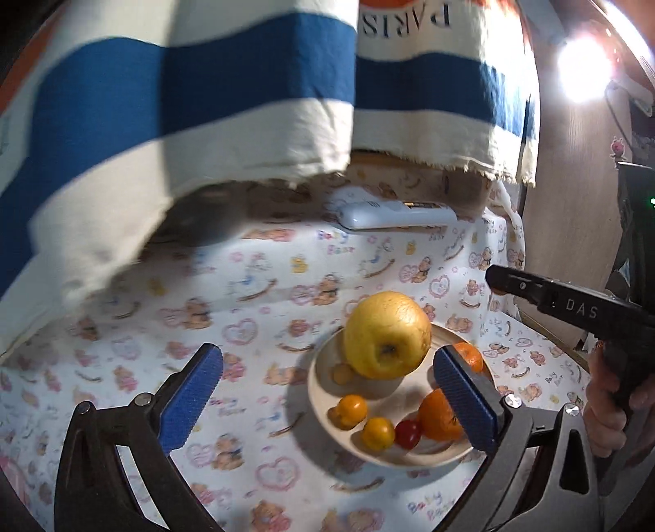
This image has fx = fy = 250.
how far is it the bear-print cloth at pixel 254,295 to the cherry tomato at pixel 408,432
18.4 cm
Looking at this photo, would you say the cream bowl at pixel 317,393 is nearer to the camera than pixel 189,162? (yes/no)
no
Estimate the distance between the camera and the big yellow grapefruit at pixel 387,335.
20.1 cm
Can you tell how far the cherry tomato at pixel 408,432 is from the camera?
17.3 cm
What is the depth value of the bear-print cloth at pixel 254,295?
22.4 cm
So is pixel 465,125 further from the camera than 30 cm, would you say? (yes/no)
no
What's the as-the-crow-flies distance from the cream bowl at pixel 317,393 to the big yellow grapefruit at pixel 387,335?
8.5 cm
